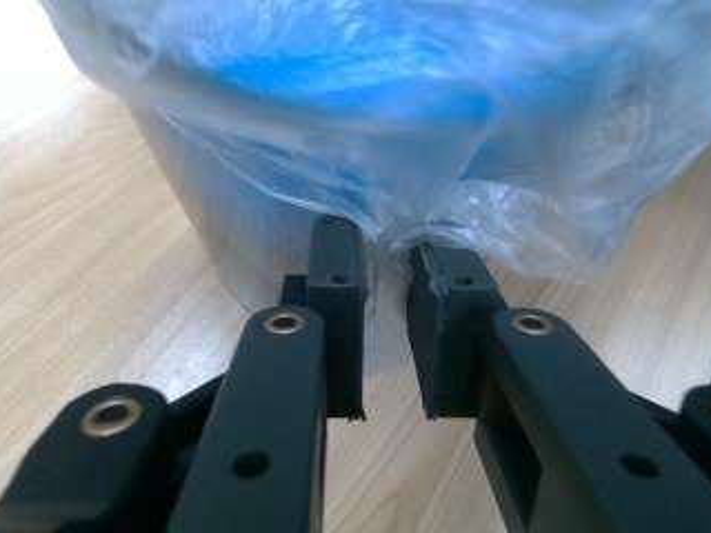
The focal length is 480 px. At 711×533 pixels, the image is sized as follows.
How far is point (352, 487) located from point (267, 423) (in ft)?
0.530

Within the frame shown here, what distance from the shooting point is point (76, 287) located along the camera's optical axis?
0.747 ft

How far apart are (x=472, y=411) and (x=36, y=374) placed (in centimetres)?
20.2

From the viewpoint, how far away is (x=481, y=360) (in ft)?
0.282

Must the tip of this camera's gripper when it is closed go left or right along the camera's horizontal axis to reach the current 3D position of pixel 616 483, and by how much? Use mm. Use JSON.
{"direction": "right", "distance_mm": 23}

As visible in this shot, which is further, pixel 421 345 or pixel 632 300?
pixel 632 300

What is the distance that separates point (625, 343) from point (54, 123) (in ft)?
1.068

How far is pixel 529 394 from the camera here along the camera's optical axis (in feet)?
0.213

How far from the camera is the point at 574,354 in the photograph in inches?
2.82

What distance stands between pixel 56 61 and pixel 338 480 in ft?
0.943

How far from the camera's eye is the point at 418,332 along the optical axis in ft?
0.331

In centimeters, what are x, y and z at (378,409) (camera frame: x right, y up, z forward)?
(1.0, -6.4, 21.6)

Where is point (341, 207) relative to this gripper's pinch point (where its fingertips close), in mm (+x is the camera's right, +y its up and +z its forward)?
(-8, 10, 12)

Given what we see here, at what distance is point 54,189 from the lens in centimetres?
24.9

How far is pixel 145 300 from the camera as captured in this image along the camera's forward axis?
0.748 feet

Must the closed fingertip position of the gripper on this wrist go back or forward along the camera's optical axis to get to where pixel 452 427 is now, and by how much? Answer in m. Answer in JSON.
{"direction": "forward", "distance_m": 0.107}

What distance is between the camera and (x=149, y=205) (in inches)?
9.84

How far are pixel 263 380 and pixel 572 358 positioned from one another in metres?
0.045

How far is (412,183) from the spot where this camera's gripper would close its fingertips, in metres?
0.022

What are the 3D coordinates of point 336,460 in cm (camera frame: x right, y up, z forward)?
(-0.8, -8.3, 20.6)

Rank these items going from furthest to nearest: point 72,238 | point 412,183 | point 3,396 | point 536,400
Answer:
point 72,238
point 3,396
point 412,183
point 536,400

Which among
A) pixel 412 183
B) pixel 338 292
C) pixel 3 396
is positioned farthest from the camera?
pixel 3 396

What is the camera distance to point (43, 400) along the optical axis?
206 mm

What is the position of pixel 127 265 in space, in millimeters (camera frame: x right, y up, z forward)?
(-111, 1, 235)

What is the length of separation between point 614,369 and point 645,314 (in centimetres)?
3.7

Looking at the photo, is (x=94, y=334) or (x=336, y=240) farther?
(x=94, y=334)

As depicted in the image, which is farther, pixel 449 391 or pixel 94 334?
pixel 94 334
